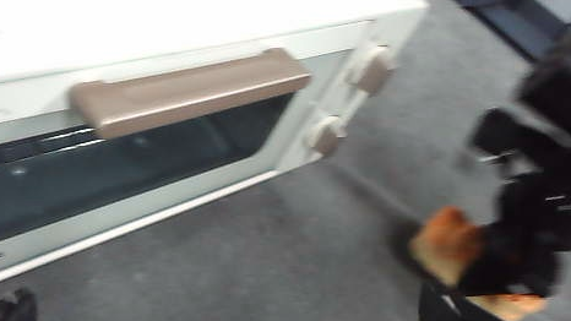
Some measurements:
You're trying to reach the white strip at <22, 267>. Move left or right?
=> left
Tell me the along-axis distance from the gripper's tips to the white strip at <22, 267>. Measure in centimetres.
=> about 20.3 cm
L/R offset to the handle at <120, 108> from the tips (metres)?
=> 0.048 m left
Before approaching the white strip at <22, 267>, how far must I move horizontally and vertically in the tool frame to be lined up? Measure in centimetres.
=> 13.2 cm left and 11.2 cm down
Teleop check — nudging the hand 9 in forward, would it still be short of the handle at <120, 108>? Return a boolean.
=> false
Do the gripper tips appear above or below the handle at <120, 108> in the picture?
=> below
